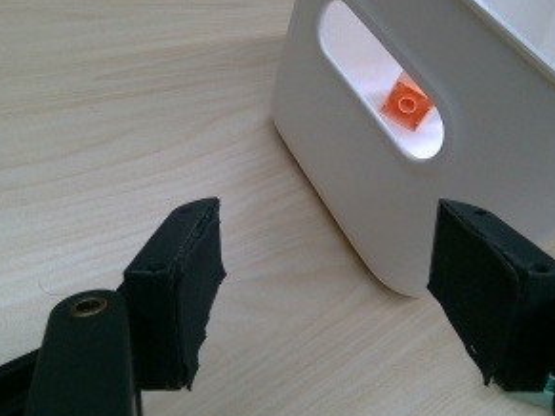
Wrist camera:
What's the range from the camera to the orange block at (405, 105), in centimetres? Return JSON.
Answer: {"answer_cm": 30.1}
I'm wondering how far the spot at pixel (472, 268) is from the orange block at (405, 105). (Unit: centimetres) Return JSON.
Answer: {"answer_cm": 24.2}
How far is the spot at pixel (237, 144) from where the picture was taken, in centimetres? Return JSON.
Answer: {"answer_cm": 26.5}
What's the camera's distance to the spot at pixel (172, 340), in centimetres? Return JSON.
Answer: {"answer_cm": 7.2}
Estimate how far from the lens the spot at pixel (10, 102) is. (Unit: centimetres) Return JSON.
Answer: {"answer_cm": 24.4}
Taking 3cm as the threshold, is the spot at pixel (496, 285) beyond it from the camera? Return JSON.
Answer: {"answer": true}
